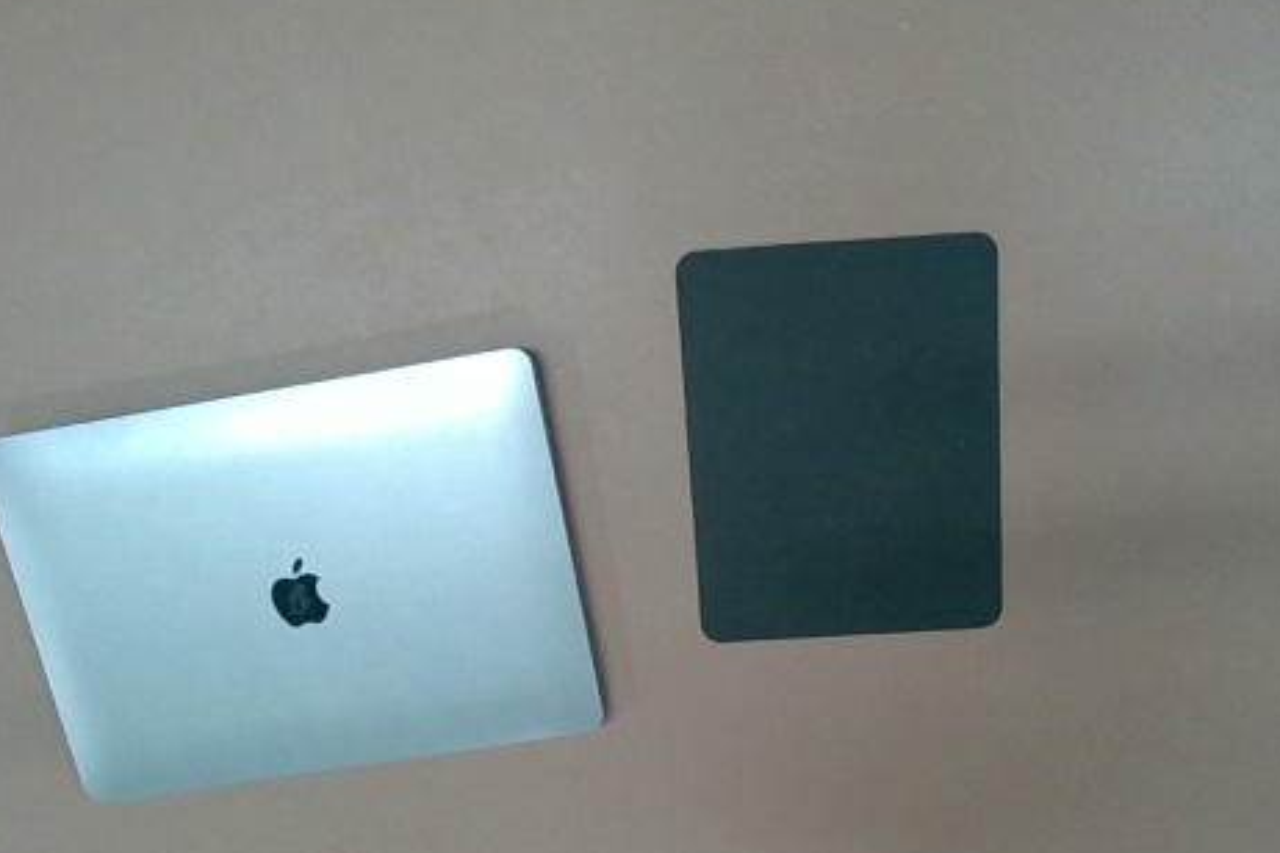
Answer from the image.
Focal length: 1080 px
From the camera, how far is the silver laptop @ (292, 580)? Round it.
23 in
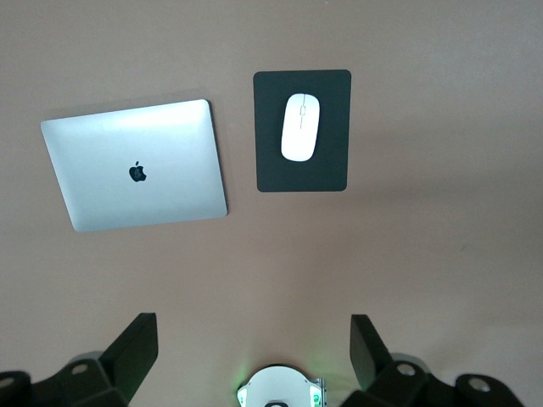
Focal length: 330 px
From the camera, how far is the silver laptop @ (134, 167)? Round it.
23 in
